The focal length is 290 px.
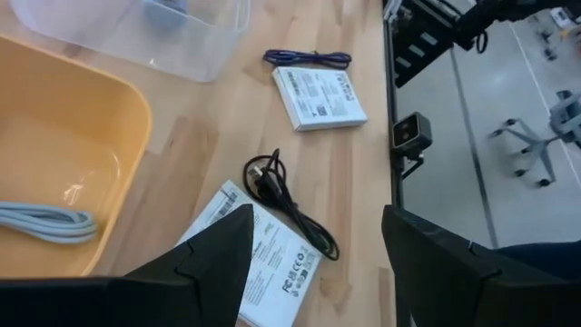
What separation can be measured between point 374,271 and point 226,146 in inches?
8.21

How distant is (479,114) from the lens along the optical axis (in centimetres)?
281.2

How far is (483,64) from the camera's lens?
3.44 meters

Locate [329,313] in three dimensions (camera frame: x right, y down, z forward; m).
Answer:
(0.034, 0.139, 0.275)

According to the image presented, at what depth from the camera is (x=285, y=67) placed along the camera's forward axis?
0.37 metres

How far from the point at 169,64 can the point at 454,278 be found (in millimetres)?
306

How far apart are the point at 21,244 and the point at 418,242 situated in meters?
0.23

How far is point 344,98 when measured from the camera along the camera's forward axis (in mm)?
404

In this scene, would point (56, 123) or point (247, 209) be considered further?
point (56, 123)

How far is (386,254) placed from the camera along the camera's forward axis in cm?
34.1

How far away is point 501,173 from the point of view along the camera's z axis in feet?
8.34

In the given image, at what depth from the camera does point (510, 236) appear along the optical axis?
86.36 inches

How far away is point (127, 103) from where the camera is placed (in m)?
0.20

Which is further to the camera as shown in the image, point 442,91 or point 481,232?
point 442,91

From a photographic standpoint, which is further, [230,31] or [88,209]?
[230,31]

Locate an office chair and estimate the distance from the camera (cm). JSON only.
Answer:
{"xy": [564, 118], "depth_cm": 237.9}

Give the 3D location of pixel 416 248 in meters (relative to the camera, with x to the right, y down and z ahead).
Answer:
(0.034, 0.023, 0.082)

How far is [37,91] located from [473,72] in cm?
380.8
